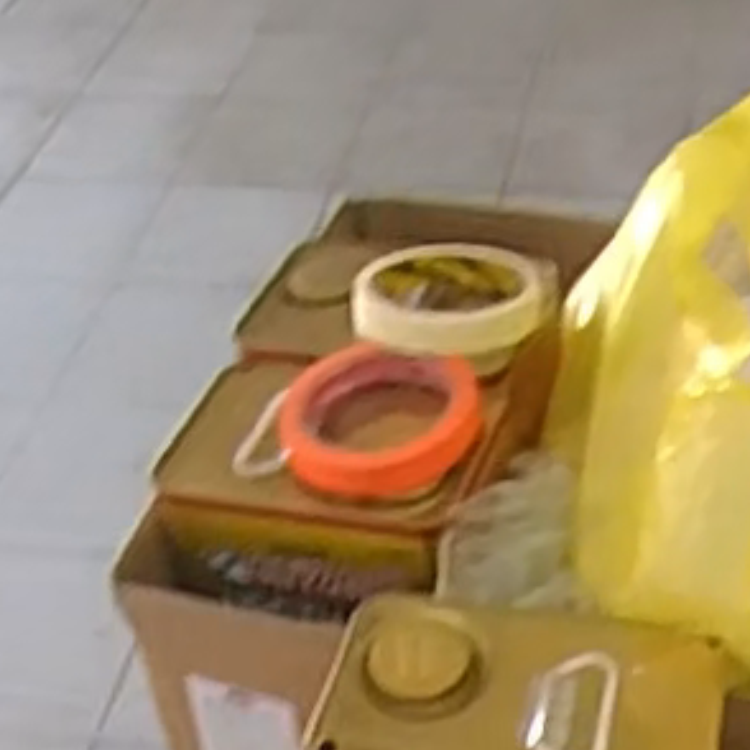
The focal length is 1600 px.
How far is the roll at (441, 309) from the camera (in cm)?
87.0
